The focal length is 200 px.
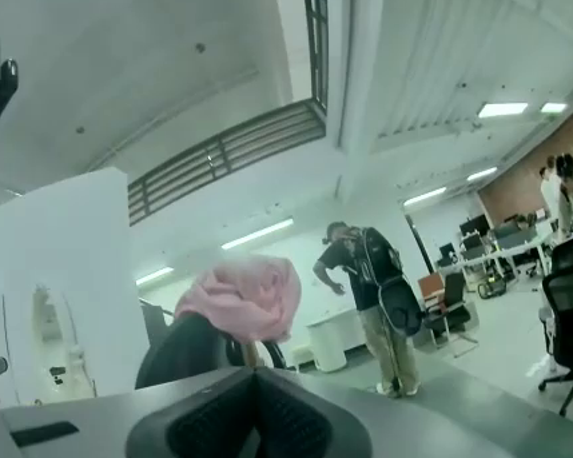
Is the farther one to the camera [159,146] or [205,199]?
[159,146]

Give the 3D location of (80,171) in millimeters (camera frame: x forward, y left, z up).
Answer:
(4235, 5903, 2032)

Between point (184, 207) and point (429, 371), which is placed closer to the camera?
point (429, 371)

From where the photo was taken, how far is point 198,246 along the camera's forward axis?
11.823 feet

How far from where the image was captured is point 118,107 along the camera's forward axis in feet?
11.710

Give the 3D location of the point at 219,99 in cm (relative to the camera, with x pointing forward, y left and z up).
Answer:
(473.7, 159.4, 338.6)

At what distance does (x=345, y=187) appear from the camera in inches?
135.27

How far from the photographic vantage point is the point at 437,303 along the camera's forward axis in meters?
2.756

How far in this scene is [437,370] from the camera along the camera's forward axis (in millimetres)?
1588

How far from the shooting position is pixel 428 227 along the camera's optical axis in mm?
4462

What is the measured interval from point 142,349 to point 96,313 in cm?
30.0

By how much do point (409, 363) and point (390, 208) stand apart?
116.58 inches

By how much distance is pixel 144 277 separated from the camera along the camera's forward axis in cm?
328.7

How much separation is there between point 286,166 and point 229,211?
1.004 meters

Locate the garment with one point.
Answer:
(239,301)

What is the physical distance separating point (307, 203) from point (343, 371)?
2871 millimetres

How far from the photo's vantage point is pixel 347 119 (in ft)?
6.989

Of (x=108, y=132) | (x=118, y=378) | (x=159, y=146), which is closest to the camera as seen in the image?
(x=118, y=378)
